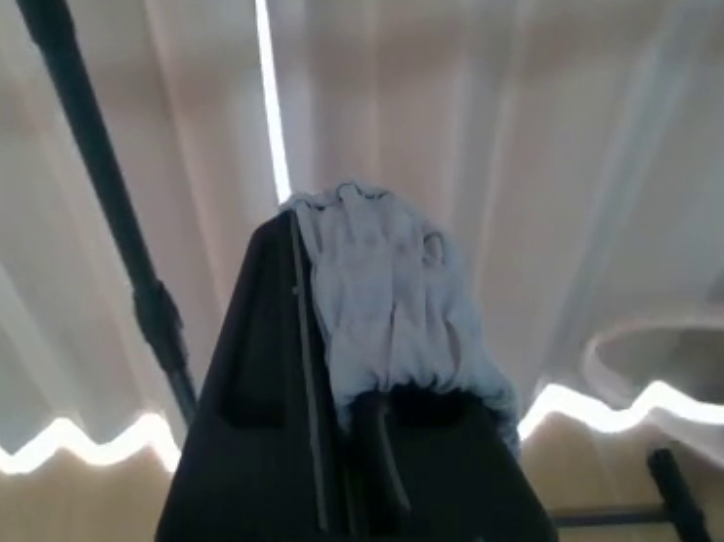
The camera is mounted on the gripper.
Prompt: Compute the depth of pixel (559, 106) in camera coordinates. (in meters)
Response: 0.704

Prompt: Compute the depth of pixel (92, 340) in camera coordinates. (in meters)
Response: 0.932

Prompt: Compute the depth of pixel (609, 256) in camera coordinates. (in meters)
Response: 0.901

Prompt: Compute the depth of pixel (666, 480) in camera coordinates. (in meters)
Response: 1.174

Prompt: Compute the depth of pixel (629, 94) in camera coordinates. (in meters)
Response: 0.690

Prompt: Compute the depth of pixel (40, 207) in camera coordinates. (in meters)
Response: 0.705

